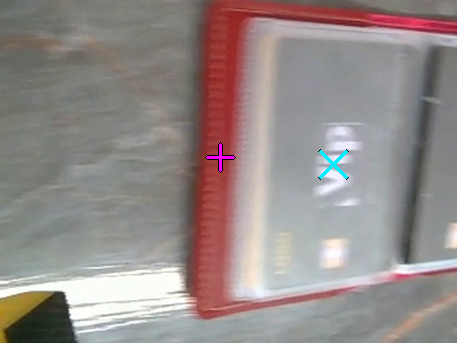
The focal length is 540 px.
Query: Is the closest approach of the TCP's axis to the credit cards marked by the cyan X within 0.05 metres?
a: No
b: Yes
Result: b
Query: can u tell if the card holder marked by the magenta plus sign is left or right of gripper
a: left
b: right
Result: a
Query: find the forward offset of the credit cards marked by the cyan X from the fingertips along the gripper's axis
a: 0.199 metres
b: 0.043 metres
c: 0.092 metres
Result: c
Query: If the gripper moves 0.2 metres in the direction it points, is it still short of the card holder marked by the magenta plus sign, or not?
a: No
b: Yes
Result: a
